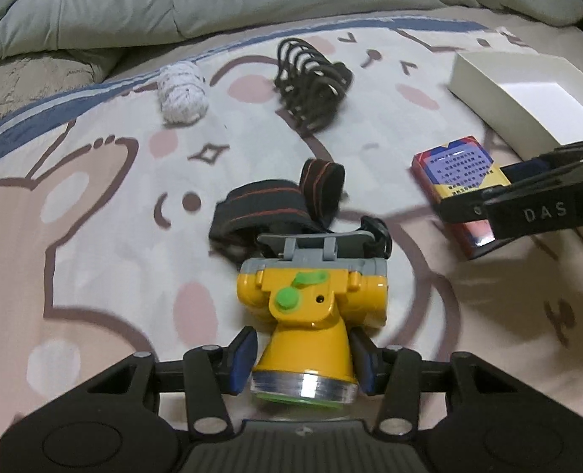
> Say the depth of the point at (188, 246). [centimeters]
20.9 cm
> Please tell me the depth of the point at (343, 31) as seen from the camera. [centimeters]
33.3 cm
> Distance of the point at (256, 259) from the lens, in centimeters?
15.0 cm
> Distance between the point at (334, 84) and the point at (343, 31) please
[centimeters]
17.2 cm
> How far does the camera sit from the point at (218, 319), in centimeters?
17.8 cm
